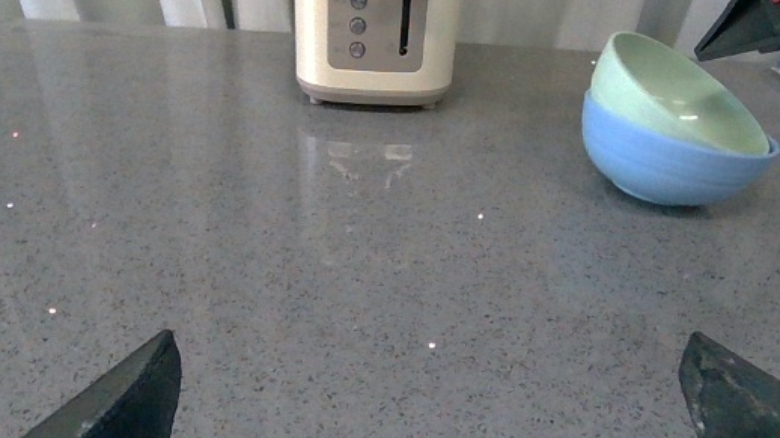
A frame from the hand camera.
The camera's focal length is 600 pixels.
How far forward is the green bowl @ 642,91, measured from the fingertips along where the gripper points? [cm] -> 29.0 centimetres or so.
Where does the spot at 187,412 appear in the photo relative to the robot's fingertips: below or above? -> In the photo, the spot at 187,412 is below the robot's fingertips.
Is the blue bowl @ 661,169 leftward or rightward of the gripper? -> right
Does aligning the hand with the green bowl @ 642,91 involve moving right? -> yes
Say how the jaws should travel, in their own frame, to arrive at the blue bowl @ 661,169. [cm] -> In the gripper's own frame, the offset from the fingertips to the blue bowl @ 661,169 is 17.8 centimetres to the right, 8.8 centimetres down and 26.9 centimetres forward.
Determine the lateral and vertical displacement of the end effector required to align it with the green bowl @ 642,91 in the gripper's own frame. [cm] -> Move 16.3 centimetres to the right and 4.4 centimetres down.
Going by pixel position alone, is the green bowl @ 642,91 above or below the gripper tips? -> In the image, the green bowl @ 642,91 is above the gripper tips.
